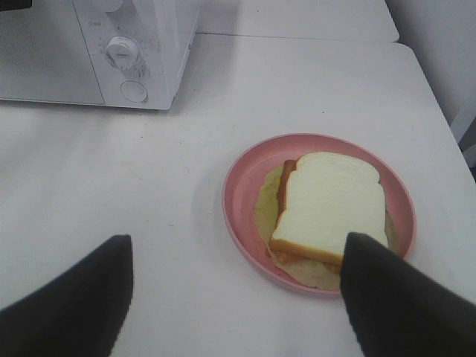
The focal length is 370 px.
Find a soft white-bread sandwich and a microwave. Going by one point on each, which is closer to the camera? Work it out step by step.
Soft white-bread sandwich: at (335, 196), depth ~ 39.0 cm
Microwave: at (93, 52), depth ~ 46.4 cm
Depths: 39.0 < 46.4
Answer: soft white-bread sandwich
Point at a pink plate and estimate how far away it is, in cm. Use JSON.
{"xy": [247, 174], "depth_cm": 45.6}
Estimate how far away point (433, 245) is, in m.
0.407
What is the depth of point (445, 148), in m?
0.510
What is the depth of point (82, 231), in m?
0.411
